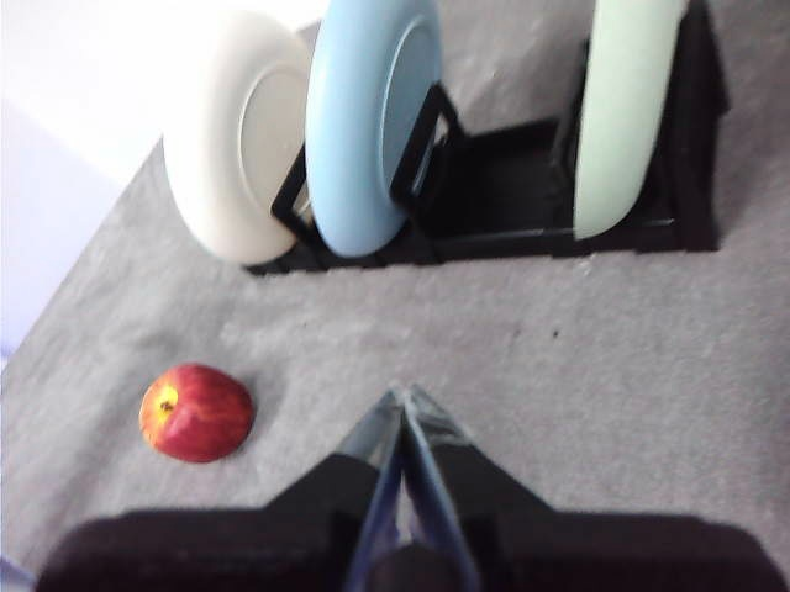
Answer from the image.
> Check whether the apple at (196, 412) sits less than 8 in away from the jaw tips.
No.
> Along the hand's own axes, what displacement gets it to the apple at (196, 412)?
14.4 cm left, 14.5 cm down, 21.8 cm forward.
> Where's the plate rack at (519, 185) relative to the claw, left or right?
Right.
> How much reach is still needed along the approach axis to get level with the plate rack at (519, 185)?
29.3 cm.
